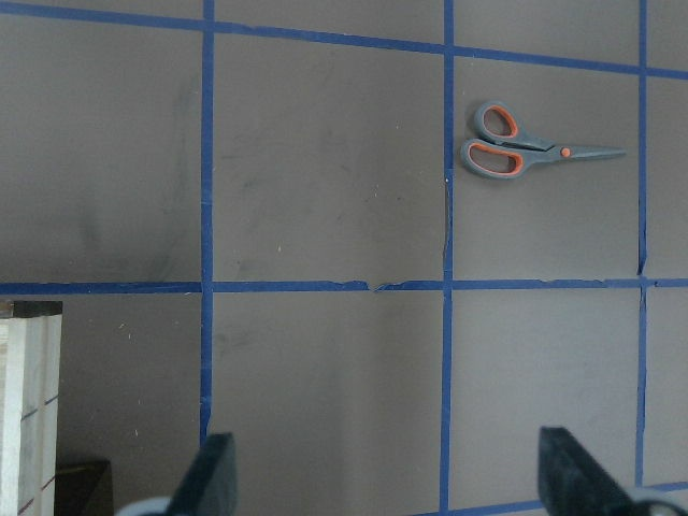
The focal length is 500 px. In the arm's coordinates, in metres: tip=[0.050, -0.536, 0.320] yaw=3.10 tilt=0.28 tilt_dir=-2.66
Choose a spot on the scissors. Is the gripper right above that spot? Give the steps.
Scissors: at (524, 149)
Where the gripper would land: (281, 332)
Error right in the picture ~ 0.254 m
Error up in the picture ~ 0.181 m
Picture right, in the arm's axes = (cos(yaw), sin(yaw)) = (cos(3.10), sin(3.10)) = (-0.999, 0.042)
Picture up, in the arm's axes = (-sin(yaw), cos(yaw)) = (-0.042, -0.999)
Move = error right * picture right + error up * picture up = 0.254 * (-0.999, 0.042) + 0.181 * (-0.042, -0.999) = (-0.261, -0.170) m
Target = tip + move = (0.050, -0.536) + (-0.261, -0.170) = (-0.211, -0.706) m
Length of the move = sqrt((-0.261)**2 + (-0.170)**2) = 0.311 m
Lined up (within 0.02 m)? 0.311 >= 0.02, so no
